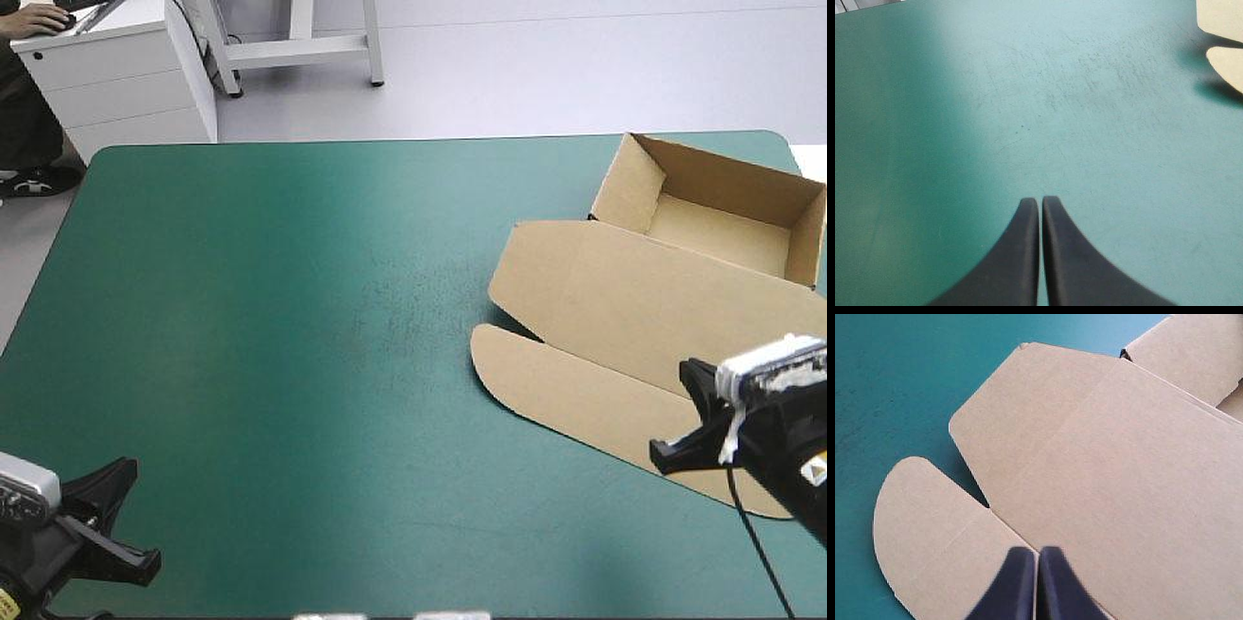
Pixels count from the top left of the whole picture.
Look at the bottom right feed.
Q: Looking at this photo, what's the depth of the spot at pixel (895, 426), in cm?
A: 48.3 centimeters
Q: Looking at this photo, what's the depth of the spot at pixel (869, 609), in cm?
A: 35.9 centimeters
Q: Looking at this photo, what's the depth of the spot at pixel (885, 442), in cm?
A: 46.9 centimeters
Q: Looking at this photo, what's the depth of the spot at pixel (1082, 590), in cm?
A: 9.4 centimeters
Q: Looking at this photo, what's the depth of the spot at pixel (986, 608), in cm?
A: 8.8 centimeters
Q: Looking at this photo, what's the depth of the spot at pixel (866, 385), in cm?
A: 52.2 centimeters
